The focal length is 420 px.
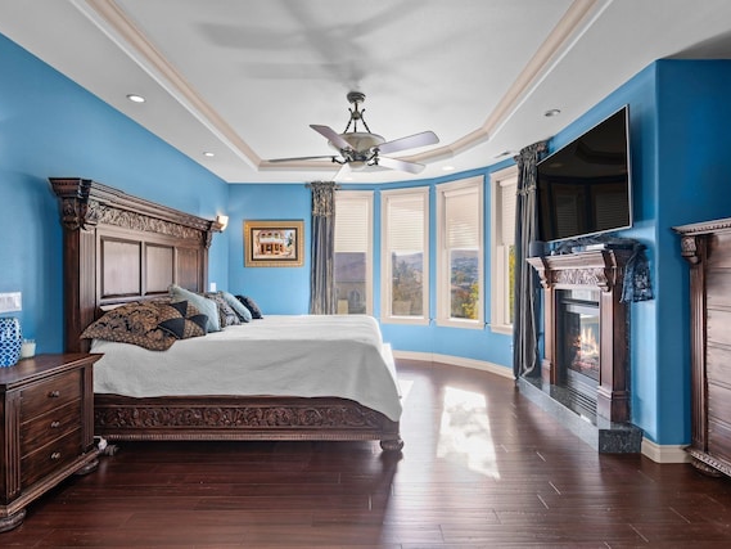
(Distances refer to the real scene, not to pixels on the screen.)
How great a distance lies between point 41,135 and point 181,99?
0.99 meters

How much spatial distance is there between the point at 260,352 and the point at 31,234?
163 centimetres

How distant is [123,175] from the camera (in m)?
3.72

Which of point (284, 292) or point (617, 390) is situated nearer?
point (617, 390)

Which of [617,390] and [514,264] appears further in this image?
[514,264]

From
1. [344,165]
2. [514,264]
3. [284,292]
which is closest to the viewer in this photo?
[344,165]

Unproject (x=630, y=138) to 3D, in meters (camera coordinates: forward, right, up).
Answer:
(2.92, 1.85, 0.95)

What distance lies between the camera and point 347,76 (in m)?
3.22

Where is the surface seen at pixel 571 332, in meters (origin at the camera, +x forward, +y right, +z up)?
(4.01, 1.97, -0.55)

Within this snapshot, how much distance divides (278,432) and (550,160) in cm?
335

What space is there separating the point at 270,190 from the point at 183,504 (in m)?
4.78

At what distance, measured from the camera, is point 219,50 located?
2.88 metres

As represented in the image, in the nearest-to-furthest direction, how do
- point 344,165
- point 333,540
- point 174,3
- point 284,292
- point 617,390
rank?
point 333,540 → point 174,3 → point 617,390 → point 344,165 → point 284,292

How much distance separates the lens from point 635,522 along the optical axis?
2.07m

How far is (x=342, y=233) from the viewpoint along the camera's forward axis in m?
6.46

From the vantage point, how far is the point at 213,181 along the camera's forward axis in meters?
5.76

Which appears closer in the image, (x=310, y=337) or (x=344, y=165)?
(x=310, y=337)

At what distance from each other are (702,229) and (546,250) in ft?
5.98

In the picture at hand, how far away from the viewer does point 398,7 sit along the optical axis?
239 centimetres

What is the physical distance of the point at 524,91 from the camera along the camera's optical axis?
10.8 ft

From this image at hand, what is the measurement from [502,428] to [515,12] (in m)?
2.91

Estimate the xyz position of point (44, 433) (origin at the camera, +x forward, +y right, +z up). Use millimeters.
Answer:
(2280, -1714, -851)

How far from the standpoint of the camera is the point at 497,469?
2640 millimetres
